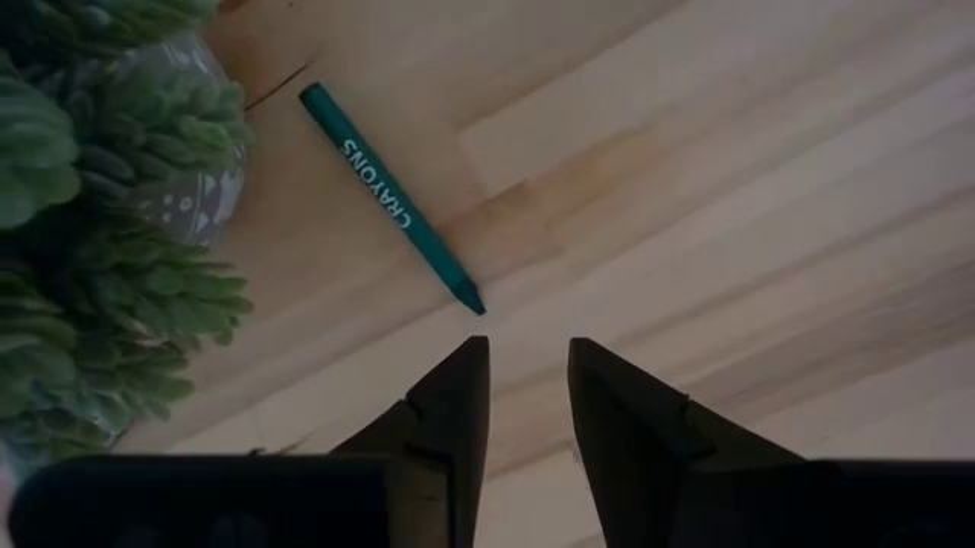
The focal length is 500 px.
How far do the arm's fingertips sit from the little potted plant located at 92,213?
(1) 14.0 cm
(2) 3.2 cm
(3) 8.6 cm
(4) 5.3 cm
3
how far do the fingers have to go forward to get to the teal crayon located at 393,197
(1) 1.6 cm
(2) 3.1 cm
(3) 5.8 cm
3
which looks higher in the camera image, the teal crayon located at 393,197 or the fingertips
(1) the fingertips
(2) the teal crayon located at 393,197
2
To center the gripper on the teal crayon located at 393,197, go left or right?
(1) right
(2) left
2
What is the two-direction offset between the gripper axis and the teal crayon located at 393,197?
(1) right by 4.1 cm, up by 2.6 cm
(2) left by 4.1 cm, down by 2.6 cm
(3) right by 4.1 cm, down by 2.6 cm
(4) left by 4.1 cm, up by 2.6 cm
4
